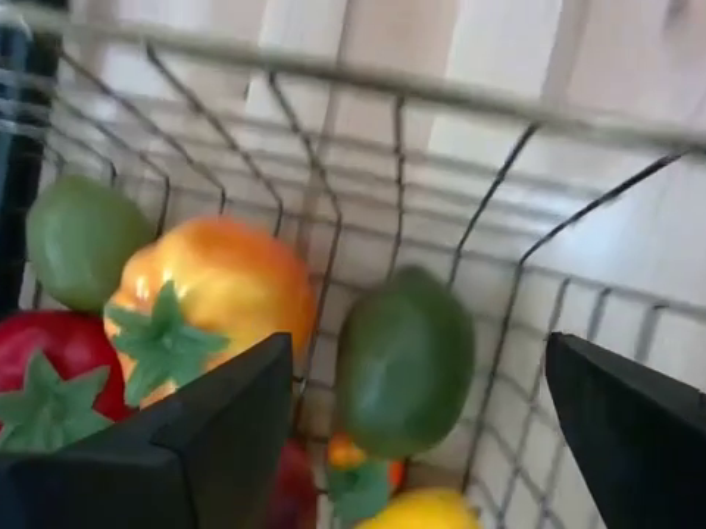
> Along the gripper frame's vertical axis, how far is the red tomato seen at (302, 484) from where the gripper points (inches)?
down by 3.5
> I need to point straight at the green oval fruit seen at (88, 228). How much left/right, how much up/down (inches)?
left by 5.0, then up by 0.2
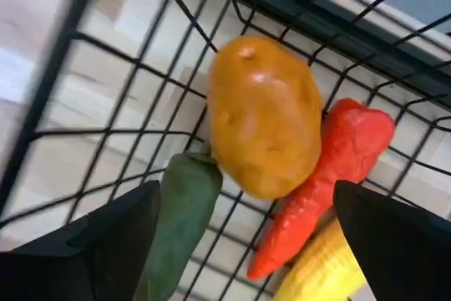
> Along the gripper frame's vertical axis, how far is the red pepper seen at (358, 128) from where the gripper points (inches)?
up by 0.4
